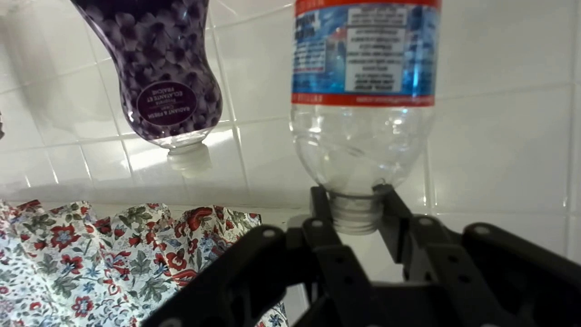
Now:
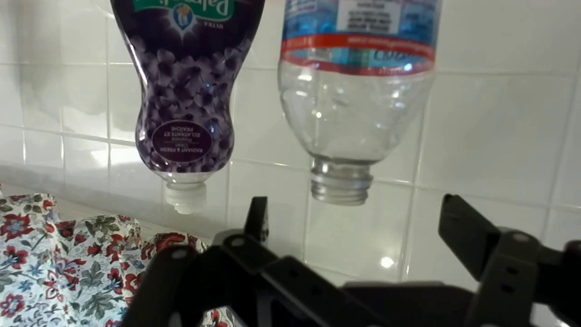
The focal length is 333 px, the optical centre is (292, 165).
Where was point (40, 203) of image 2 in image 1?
[78, 211]
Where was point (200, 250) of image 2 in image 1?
[228, 216]
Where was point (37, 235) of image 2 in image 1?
[84, 240]
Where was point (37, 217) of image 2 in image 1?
[79, 224]
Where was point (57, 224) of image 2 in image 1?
[94, 223]
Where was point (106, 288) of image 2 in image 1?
[156, 273]
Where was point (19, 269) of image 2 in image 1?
[78, 273]
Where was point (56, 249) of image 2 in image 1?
[100, 246]
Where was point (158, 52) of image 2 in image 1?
[116, 17]
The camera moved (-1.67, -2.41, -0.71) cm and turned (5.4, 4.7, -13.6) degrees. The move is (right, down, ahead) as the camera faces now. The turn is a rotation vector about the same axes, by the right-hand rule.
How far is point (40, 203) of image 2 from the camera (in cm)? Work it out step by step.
Same point in image 1: (78, 211)
Lens distortion: small
Corrected for the turn = (78, 211) rotated by (-5.4, -4.7, 13.6) degrees = (26, 188)
Shift in y = 188 - 203 = -15 px
Pixels from centre = 188 - 165 = 23 px
Depth = (focal length * move down - pixels from centre * move ahead) / shift = (333 * (-2.41) - 23 * (-0.71)) / (-15) = (-802.53 - (-16.33)) / (-15) = -786.2 / (-15) = 52.4 cm
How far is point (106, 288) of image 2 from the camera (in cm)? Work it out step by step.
Same point in image 1: (156, 273)
Lens distortion: small
Corrected for the turn = (156, 273) rotated by (-5.4, -4.7, 13.6) degrees = (91, 272)
Shift in y = 272 - 288 = -16 px
Pixels from centre = 272 - 165 = 107 px
Depth = (focal length * move down - pixels from centre * move ahead) / shift = (333 * (-2.41) - 107 * (-0.71)) / (-16) = (-802.53 - (-75.97)) / (-16) = -726.56 / (-16) = 45.4 cm
